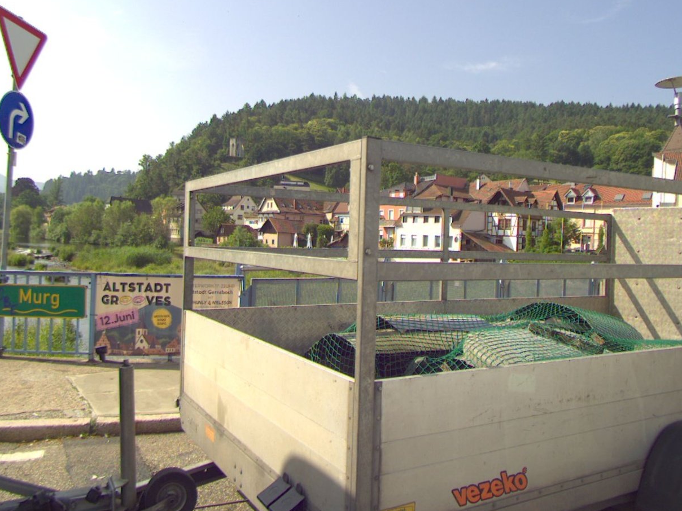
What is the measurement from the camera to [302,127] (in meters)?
1.99

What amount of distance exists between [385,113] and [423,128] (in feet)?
0.67

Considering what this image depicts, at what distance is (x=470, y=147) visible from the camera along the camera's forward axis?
2.00 m

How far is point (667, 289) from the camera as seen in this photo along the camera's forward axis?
5.13 metres

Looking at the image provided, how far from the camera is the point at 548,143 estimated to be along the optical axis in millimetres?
2218

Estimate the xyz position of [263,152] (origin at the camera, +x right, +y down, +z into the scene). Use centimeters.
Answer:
(-32, -40, 223)

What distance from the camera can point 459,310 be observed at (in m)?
3.82

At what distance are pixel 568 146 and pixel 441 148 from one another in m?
0.62

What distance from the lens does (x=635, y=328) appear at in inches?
184

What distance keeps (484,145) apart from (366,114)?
51 centimetres

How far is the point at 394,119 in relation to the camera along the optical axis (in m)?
1.72

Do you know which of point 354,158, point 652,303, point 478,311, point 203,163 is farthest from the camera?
point 652,303

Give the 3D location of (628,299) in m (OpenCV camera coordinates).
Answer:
(2.62, 0.38, 5.41)

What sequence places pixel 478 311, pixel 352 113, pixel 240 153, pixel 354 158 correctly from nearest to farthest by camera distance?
pixel 354 158
pixel 352 113
pixel 240 153
pixel 478 311

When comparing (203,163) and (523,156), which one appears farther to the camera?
(203,163)

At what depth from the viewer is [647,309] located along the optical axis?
5.24 m

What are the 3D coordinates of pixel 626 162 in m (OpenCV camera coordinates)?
(1.21, -0.39, 2.49)

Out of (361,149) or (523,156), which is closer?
(361,149)

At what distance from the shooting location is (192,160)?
2963mm

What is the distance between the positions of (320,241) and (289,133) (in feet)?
1.63

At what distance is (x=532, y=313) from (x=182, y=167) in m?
2.34

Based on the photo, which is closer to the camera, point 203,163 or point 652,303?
point 203,163

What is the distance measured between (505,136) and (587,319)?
6.62 ft
